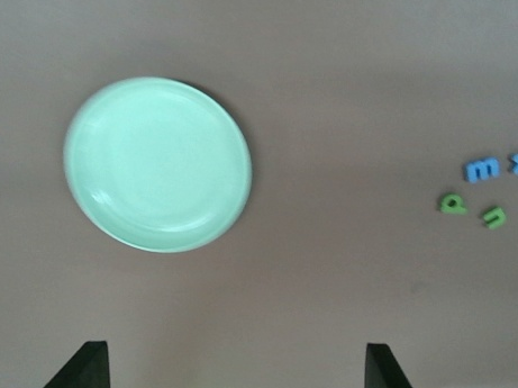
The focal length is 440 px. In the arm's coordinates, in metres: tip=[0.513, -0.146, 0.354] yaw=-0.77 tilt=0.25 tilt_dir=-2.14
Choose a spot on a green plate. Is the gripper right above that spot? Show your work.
Green plate: at (156, 159)
Going straight down, the gripper lands at: (237, 156)
Error right in the picture ≈ -0.093 m
Error up in the picture ≈ -0.003 m
Picture right, in the arm's axes = (cos(yaw), sin(yaw)) = (cos(-0.77), sin(-0.77)) = (0.718, -0.696)
Picture up, in the arm's axes = (-sin(yaw), cos(yaw)) = (0.696, 0.718)
Move = error right · picture right + error up · picture up = -0.093 · (0.718, -0.696) + (-0.003) · (0.696, 0.718) = (-0.069, 0.063) m
New position = tip + move = (0.513, -0.146) + (-0.069, 0.063) = (0.444, -0.083) m
Distance to move = √((-0.069)² + 0.063²) = 0.093 m
Lined up (within 0.02 m)? 0.093 ≥ 0.02, so no
